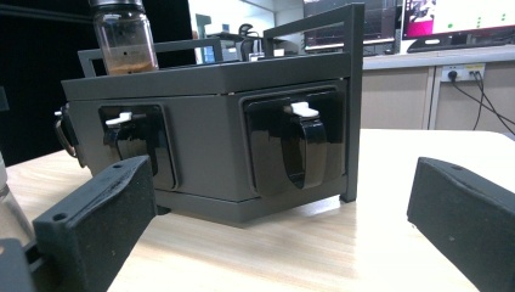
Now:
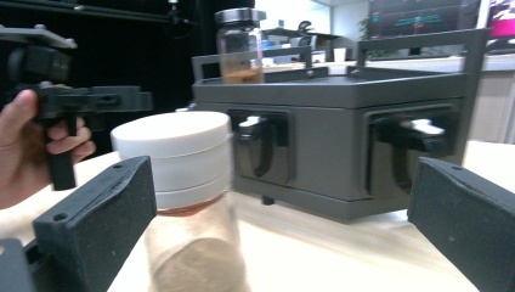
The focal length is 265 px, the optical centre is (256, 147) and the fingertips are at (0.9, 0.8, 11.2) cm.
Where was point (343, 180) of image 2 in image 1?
[229, 177]
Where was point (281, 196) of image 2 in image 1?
[171, 203]
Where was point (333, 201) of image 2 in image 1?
[223, 203]
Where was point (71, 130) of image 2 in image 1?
out of view
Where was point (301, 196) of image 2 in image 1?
[191, 201]
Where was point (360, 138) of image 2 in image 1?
[238, 127]
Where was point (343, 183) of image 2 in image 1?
[229, 181]
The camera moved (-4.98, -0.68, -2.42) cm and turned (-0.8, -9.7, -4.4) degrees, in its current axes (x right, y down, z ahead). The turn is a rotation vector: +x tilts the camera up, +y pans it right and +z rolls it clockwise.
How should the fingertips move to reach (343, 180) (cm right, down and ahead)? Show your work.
Same point in image 1: (229, 177)
Lens distortion: small
Without the rotation = (229, 177) rotated by (0.8, 9.7, 4.4) degrees = (272, 173)
Disparity in x = 272 - 343 = -71 px
Pixels from centre = 272 - 256 = 16 px
Depth = (focal length * move right - pixels from centre * move ahead) / disparity = (265 * (-4.98) - 16 * (-2.42)) / (-71) = (-1319.7 - (-38.72)) / (-71) = -1280.98 / (-71) = 18.0 cm
Right of the camera = (x - centre x) * depth / focal length = (343 - 256) * 18.0 / 265 = 5.9 cm
Down from the camera = (y - centre y) * depth / focal length = (180 - 147) * 18.0 / 265 = 2.2 cm
Offset = (right, down, depth) - fingertips = (5.9, 2.2, 18.0) - (0.9, 0.8, 11.2) = (5.0, 1.4, 6.8) cm
Is that point where the fingertips would close? no
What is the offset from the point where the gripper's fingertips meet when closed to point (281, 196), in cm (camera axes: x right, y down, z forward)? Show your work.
Same point in image 1: (171, 203)
Lens distortion: small
Without the rotation = (171, 203) rotated by (0.8, 9.7, 4.4) degrees = (215, 192)
Disparity in x = 215 - 281 = -66 px
Pixels from centre = 215 - 256 = -41 px
Depth = (focal length * move right - pixels from centre * move ahead) / disparity = (265 * (-4.98) - (-41) * (-2.42)) / (-66) = (-1319.7 - 99.22) / (-66) = -1418.92 / (-66) = 21.5 cm
Right of the camera = (x - centre x) * depth / focal length = (281 - 256) * 21.5 / 265 = 2.0 cm
Down from the camera = (y - centre y) * depth / focal length = (196 - 147) * 21.5 / 265 = 4.0 cm
Offset = (right, down, depth) - fingertips = (2.0, 4.0, 21.5) - (0.9, 0.8, 11.2) = (1.1, 3.2, 10.3) cm
Is that point where the fingertips would close? no
